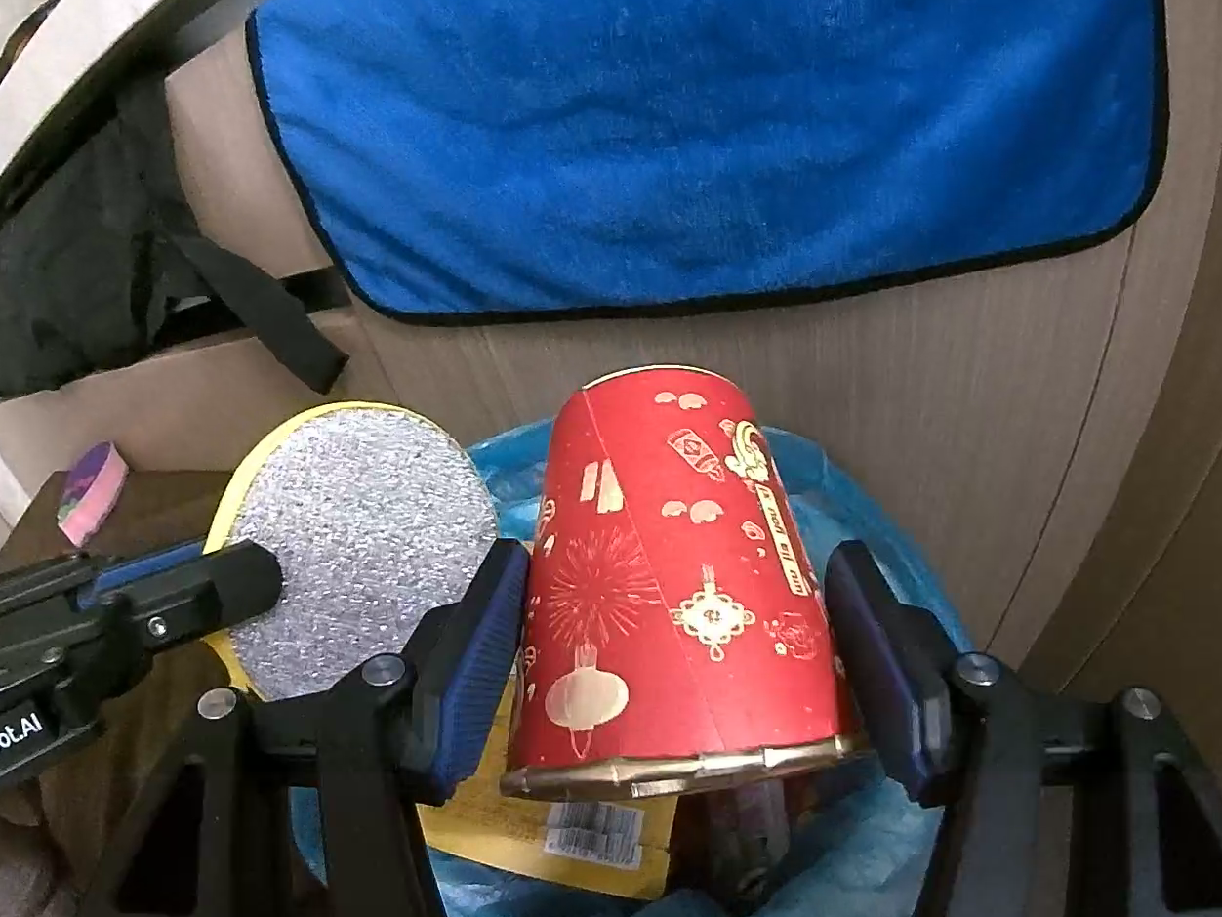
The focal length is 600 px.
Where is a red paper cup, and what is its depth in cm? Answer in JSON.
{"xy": [679, 573], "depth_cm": 9.2}
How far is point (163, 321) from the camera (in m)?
0.28
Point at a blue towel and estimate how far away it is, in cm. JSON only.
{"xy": [718, 95], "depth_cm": 18.0}
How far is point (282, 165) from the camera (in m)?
0.21
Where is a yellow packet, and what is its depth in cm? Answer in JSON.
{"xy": [582, 827], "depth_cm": 16.9}
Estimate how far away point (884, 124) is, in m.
0.18
